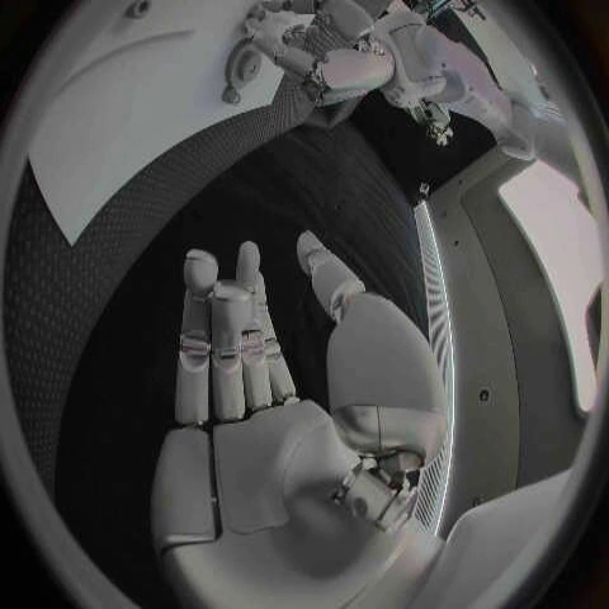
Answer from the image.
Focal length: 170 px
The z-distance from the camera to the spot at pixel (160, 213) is 18.6 centimeters.
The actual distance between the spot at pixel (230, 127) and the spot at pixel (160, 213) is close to 15.9 centimeters.
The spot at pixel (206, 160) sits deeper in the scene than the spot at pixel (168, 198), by 3.1 centimeters.
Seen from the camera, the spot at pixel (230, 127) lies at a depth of 21.2 centimeters.
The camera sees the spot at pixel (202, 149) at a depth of 18.9 centimeters.
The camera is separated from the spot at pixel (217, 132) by 19.4 centimeters.
